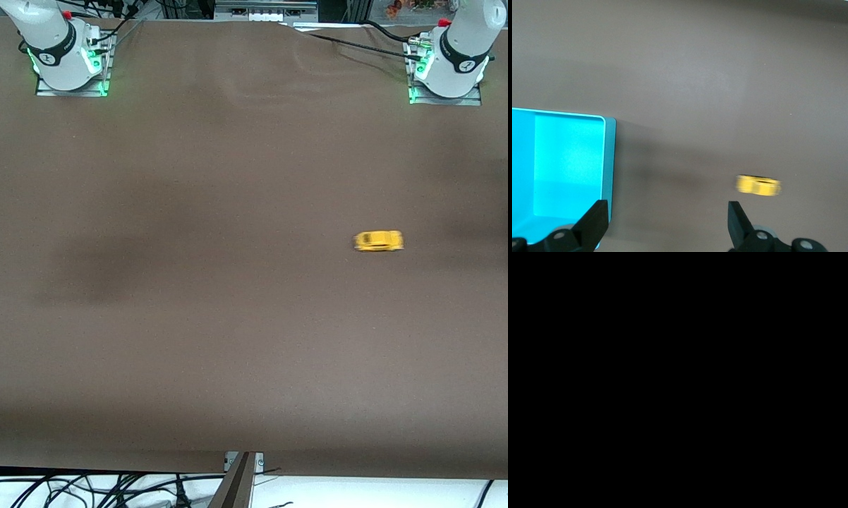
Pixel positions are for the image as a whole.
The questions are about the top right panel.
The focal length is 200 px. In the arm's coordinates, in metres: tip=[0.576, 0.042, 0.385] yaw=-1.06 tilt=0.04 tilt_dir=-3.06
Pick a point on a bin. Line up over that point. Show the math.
Bin: at (610, 157)
Where the gripper would land: (680, 132)
Error right in the image ≈ -0.183 m
Error up in the image ≈ -0.054 m
Image right, in the arm's axes = (cos(yaw), sin(yaw)) = (cos(-1.06), sin(-1.06)) = (0.489, -0.872)
Image up, in the arm's axes = (-sin(yaw), cos(yaw)) = (0.872, 0.489)
Move = error right × image right + error up × image up = -0.183 × (0.489, -0.872) + (-0.054) × (0.872, 0.489) = (-0.137, 0.133) m
New position = tip + move = (0.576, 0.042) + (-0.137, 0.133) = (0.439, 0.175) m
Length of the move = √((-0.137)² + 0.133²) = 0.191 m
Lined up before moving (within 0.02 m)? 0.191 ≥ 0.02, so no
